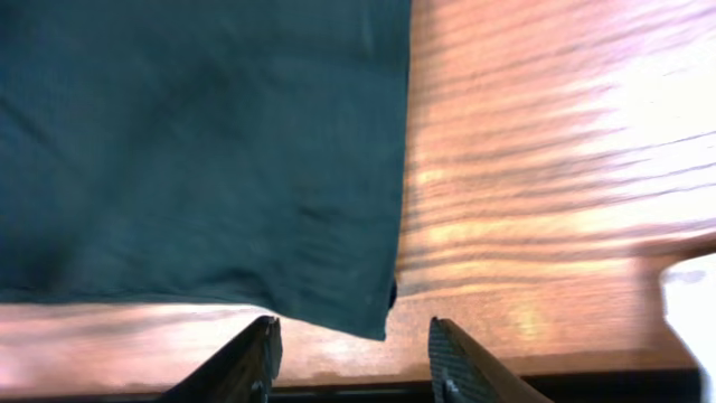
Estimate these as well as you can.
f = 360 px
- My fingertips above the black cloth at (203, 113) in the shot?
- No.
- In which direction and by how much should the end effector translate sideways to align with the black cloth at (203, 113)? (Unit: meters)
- That's 0.066 m to the left.
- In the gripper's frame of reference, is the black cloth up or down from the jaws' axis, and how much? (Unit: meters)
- Estimate: 0.040 m up.
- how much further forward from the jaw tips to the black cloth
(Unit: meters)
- Roughly 0.085 m.
